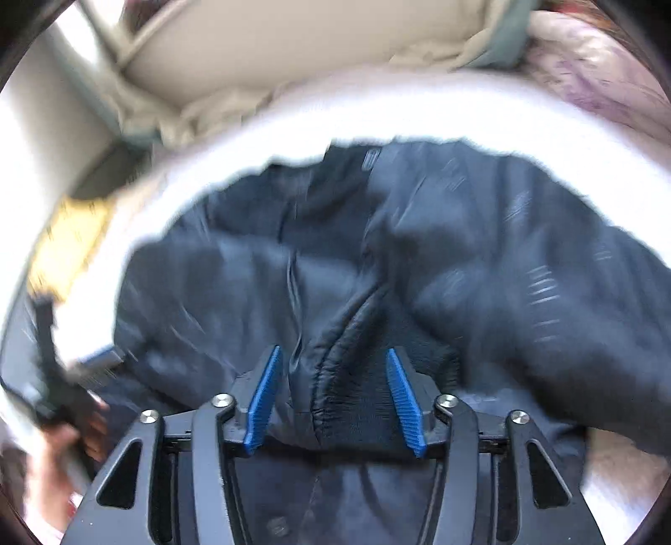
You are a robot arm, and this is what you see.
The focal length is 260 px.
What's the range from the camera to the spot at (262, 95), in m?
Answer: 0.657 m
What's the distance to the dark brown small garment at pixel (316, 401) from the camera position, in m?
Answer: no dark brown small garment in this image
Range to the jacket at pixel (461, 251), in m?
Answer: 0.153 m
